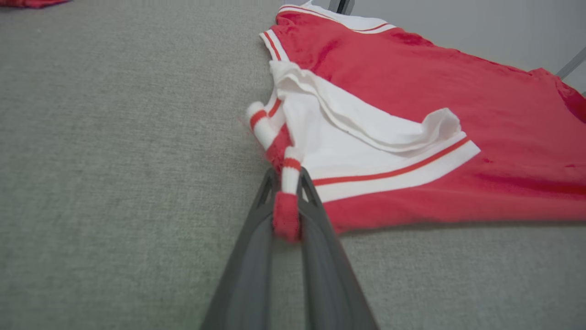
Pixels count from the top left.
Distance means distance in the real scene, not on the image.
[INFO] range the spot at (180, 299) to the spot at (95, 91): 5.4 inches
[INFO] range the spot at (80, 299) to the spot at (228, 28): 9.3 inches
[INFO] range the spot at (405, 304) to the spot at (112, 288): 5.1 inches
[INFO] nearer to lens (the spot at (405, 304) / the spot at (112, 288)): the spot at (112, 288)
